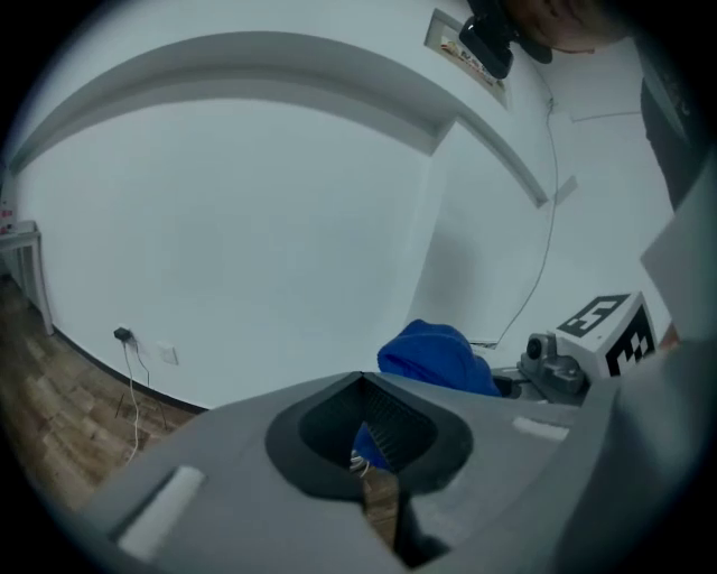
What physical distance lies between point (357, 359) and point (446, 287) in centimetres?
42.8

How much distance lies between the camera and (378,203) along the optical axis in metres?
0.50

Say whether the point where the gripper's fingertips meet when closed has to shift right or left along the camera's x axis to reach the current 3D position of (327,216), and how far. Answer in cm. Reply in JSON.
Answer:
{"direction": "left", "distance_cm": 10.7}

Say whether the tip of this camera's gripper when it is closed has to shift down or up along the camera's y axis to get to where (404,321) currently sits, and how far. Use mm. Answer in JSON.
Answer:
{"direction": "down", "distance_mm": 55}

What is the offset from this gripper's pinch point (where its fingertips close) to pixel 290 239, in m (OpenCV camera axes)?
(-0.213, -0.194, 0.349)

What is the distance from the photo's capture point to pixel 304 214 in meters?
0.45

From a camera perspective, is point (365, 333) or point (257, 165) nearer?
point (257, 165)

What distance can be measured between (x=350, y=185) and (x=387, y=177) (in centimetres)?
12.6

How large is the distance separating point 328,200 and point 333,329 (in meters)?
0.42

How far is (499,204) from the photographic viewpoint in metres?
0.51

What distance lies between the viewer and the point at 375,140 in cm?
43.5

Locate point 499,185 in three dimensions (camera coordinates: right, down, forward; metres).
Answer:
(0.533, -0.397, 0.487)

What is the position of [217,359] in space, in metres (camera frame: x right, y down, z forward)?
(-0.526, 0.263, 0.482)

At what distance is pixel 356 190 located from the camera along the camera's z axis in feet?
1.54

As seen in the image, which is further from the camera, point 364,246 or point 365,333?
point 365,333

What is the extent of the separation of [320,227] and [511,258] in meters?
0.80

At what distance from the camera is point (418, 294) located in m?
0.51

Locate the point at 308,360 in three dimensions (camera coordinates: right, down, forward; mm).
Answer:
(-196, 271, 584)

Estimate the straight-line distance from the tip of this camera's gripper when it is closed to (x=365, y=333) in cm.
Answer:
52.4

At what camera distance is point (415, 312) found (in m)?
0.52

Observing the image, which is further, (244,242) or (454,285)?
(454,285)

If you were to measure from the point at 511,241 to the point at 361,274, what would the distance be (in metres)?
0.67

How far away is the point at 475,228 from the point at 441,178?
8.01 inches

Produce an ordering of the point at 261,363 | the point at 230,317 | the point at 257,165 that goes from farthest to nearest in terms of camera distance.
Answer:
the point at 261,363, the point at 230,317, the point at 257,165

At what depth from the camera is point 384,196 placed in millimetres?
497

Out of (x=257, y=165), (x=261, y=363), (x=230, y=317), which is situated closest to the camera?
(x=257, y=165)

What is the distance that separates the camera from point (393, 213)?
0.52 metres
